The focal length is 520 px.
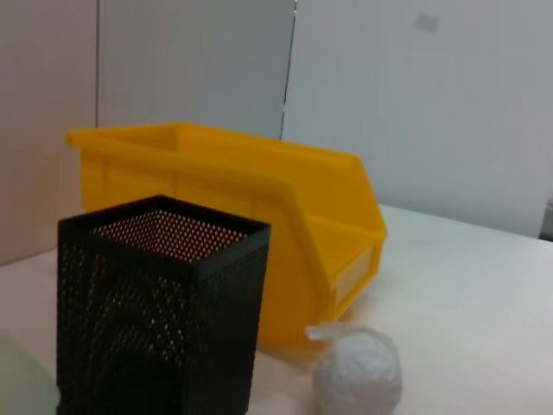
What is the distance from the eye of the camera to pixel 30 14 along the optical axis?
40.6 centimetres

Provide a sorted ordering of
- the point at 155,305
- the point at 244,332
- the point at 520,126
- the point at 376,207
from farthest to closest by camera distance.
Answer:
the point at 520,126
the point at 376,207
the point at 244,332
the point at 155,305

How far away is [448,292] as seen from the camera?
48.7 centimetres

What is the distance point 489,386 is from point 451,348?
46 mm

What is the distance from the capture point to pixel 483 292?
49.6 cm

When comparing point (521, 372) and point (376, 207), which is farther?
point (376, 207)

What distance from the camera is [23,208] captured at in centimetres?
43.8

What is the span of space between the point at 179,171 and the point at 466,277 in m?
0.325

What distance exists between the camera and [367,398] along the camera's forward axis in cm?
27.5

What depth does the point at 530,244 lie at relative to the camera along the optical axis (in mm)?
671

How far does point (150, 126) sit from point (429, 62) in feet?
1.491

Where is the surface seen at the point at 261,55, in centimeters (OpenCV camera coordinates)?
(-1.3, -21.6, 73.7)

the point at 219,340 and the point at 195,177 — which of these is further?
the point at 195,177

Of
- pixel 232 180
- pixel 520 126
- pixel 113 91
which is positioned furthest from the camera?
pixel 520 126

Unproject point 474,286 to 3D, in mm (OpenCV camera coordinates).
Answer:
(195, 73, 508)

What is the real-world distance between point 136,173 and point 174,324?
184 millimetres

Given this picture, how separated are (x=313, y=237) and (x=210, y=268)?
0.115 meters

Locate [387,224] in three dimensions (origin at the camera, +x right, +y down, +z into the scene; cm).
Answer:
(15.1, 1.8, 68.3)

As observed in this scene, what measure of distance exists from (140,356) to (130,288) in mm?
30

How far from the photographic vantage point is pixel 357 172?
42.8 cm

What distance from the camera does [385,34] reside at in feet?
2.500

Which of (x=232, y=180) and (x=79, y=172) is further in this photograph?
(x=79, y=172)

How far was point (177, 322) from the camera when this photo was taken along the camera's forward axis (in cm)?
21.3
